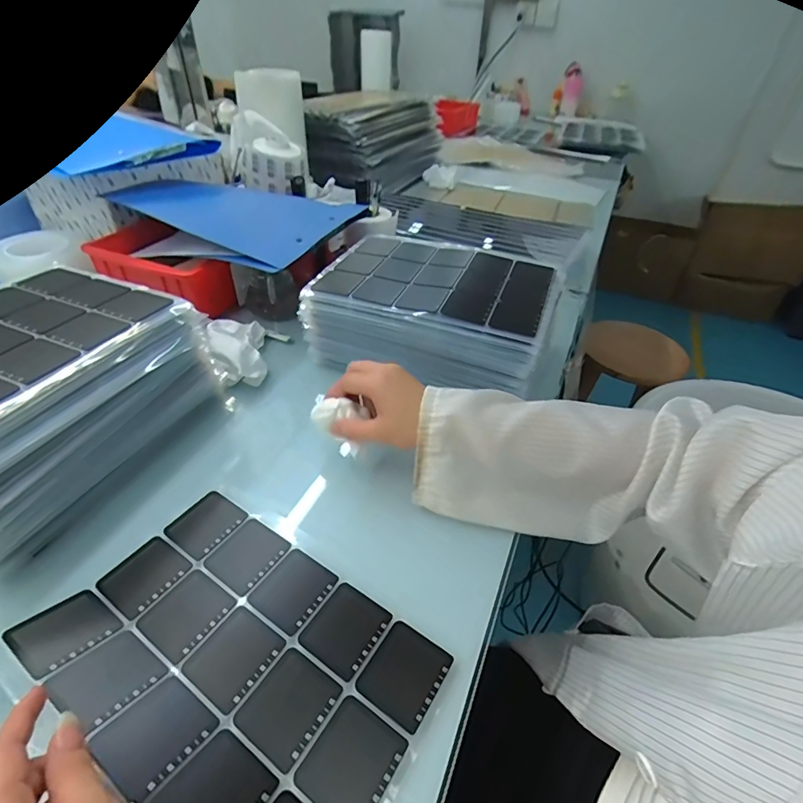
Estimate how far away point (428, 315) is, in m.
0.526
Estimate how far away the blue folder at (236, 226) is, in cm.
69.4
